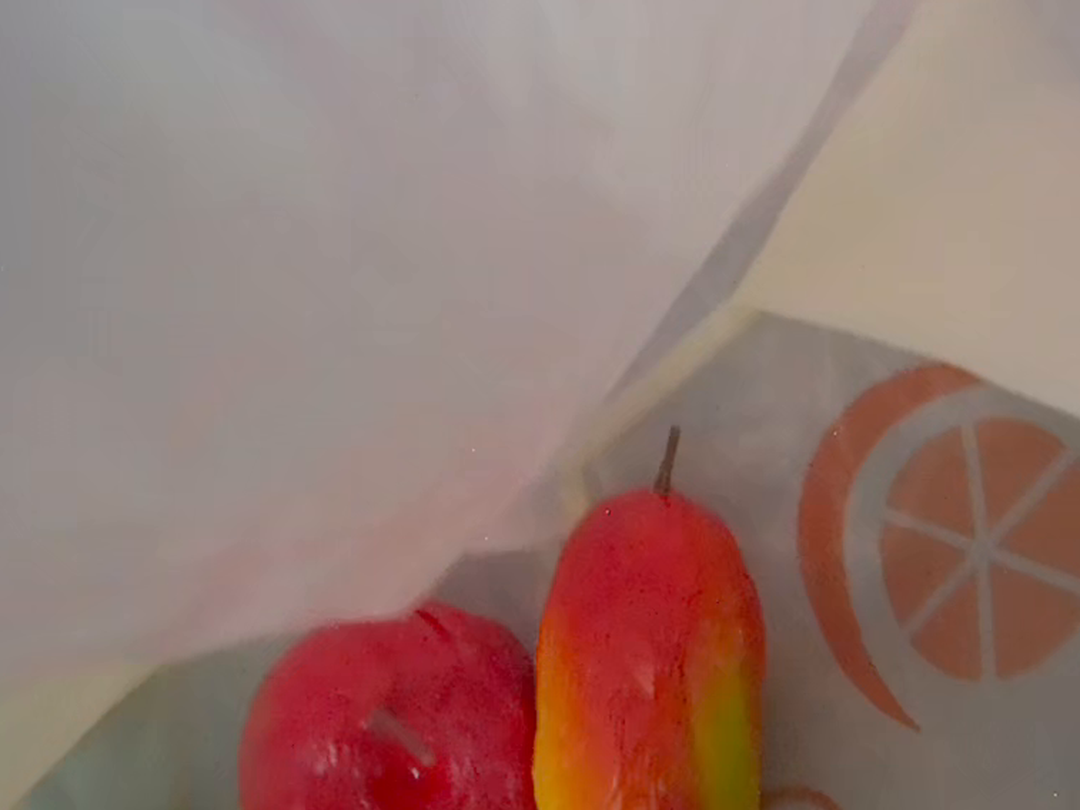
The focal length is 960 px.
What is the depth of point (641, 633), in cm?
18.6
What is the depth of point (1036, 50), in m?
0.26
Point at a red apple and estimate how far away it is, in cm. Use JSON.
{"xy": [390, 780], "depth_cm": 19.5}
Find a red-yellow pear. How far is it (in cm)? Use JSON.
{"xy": [648, 736], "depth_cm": 18.0}
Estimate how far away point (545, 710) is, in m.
0.19
